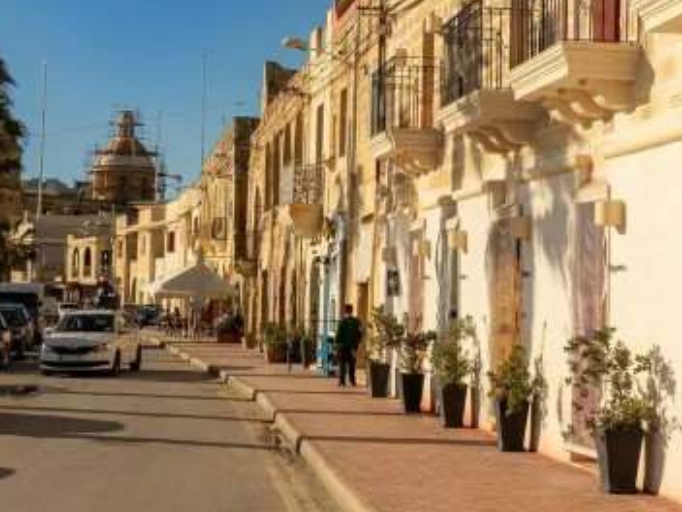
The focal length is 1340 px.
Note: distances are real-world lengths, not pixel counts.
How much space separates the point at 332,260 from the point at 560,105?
18135 millimetres

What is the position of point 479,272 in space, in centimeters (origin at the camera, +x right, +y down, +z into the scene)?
(193, 23, 1874)

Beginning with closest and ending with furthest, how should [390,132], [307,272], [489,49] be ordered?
[489,49] → [390,132] → [307,272]

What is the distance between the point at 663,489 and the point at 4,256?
67707 mm

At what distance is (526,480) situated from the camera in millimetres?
13230

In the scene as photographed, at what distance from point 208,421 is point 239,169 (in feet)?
112

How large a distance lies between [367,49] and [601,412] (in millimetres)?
15653

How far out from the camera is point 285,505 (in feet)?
40.9

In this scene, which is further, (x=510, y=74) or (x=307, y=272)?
(x=307, y=272)

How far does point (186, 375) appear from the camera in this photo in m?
35.0

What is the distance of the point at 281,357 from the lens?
39325 mm

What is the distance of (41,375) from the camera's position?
107ft

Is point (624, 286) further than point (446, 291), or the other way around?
point (446, 291)

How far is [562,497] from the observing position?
12071 mm

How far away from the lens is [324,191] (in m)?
34.3

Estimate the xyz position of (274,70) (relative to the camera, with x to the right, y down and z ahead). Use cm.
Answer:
(-242, -672, 4856)

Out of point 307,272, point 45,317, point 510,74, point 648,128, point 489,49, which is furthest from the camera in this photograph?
point 45,317

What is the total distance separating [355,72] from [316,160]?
25.2 ft

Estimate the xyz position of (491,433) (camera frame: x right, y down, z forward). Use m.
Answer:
(1.97, 2.32, 17.69)

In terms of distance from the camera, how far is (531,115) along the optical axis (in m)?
16.0

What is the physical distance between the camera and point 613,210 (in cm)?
1311

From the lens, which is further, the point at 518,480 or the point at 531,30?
the point at 531,30

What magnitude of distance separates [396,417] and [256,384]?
28.4 ft
